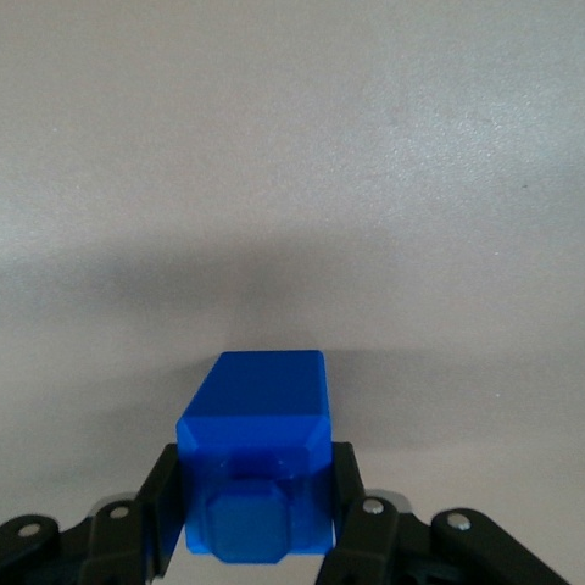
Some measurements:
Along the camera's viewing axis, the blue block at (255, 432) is 14.1 cm out.
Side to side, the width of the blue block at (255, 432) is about 4.5 cm.
